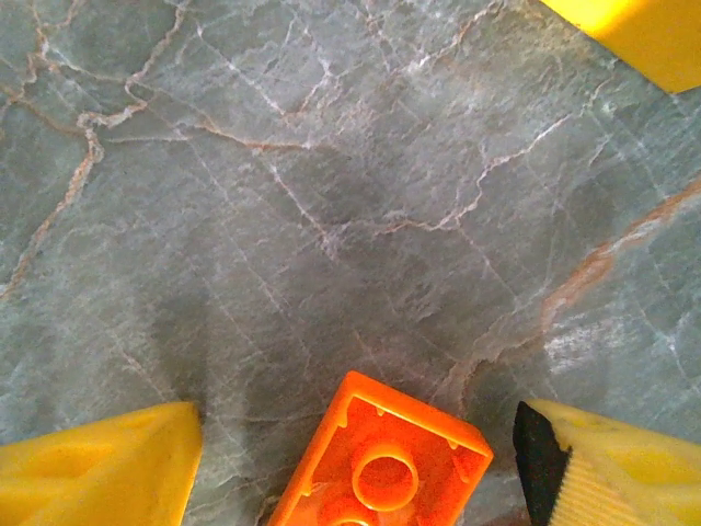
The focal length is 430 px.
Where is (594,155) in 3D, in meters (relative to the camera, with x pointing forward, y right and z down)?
(0.089, 0.052, -0.023)

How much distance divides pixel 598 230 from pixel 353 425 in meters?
0.07

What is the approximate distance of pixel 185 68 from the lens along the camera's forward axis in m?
0.09

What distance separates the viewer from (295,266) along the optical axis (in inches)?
3.61

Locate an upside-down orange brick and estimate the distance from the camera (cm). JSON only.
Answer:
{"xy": [379, 460], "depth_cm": 8.9}

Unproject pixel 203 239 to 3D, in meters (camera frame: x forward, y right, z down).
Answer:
(0.090, -0.030, -0.005)

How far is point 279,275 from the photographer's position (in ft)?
0.30

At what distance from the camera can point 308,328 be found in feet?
0.31

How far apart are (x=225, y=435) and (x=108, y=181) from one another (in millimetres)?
60

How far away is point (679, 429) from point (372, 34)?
0.11 meters

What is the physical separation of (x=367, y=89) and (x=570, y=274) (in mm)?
58

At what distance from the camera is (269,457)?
3.85 inches

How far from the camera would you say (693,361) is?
96 mm

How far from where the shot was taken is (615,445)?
0.228ft

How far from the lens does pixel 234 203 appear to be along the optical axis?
89 mm
